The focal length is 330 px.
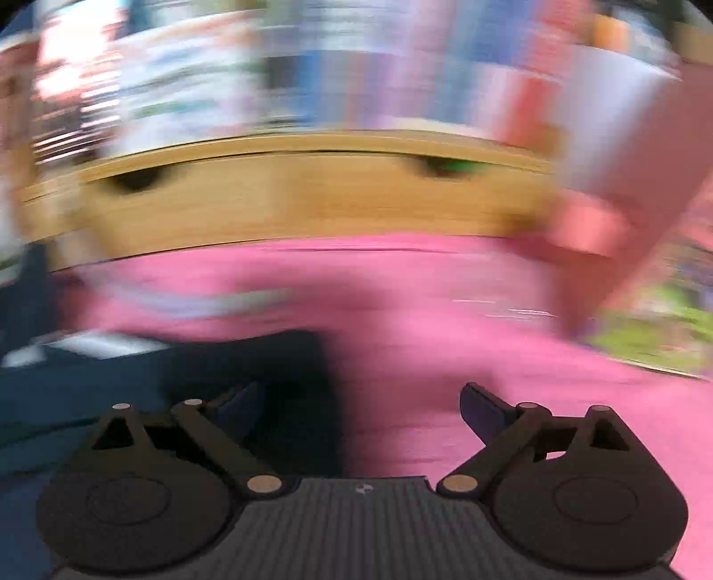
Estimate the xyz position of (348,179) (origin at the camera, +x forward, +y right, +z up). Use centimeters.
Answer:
(23.8, -1.1, 9.5)

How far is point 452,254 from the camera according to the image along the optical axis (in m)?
0.265

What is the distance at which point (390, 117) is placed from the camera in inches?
9.38

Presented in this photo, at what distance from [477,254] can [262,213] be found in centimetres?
17.8

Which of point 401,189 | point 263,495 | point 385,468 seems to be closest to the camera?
point 263,495

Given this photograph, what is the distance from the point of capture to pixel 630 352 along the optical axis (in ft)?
0.612

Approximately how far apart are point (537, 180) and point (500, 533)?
0.303 metres

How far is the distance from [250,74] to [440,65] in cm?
15.3

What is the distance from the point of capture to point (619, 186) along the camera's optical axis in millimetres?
209

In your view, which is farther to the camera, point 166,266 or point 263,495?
point 166,266

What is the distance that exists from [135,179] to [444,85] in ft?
0.850

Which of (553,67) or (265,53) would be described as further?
(553,67)

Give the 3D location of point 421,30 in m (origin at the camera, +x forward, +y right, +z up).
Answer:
(0.193, 0.046, 0.217)

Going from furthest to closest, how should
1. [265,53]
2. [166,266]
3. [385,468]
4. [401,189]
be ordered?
[401,189], [166,266], [265,53], [385,468]

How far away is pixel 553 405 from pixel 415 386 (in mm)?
82

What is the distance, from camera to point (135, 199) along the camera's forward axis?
0.664 ft

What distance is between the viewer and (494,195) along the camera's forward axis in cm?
26.6

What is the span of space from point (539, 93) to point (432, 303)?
0.813 feet

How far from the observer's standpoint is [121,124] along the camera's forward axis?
17.8cm

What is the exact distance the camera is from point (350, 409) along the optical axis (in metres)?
0.150

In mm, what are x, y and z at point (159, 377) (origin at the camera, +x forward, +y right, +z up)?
(135, -96, -33)

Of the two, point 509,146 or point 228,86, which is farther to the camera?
point 509,146

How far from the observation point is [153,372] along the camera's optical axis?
0.136 m
